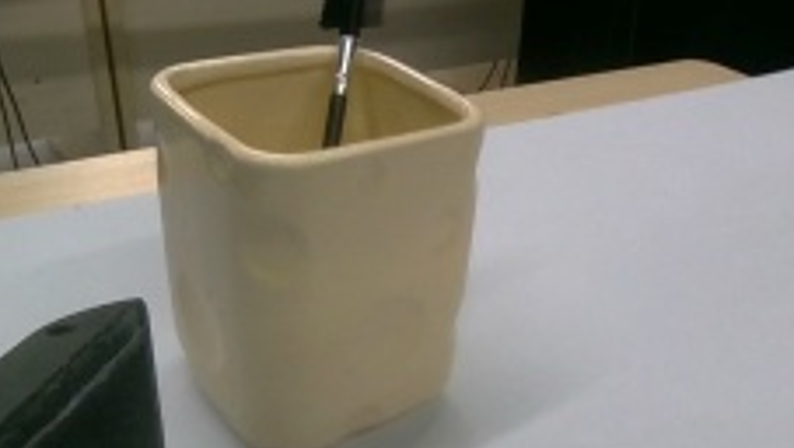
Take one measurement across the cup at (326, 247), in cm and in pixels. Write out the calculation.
Physical span ~ 13.0 cm
Edge pixels: (312, 51), (340, 438)
Apparent span = sqrt((340 - 312)**2 + (438 - 51)**2) = 388 px
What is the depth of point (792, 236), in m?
0.408
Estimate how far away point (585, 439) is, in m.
0.269
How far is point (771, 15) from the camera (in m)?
1.230
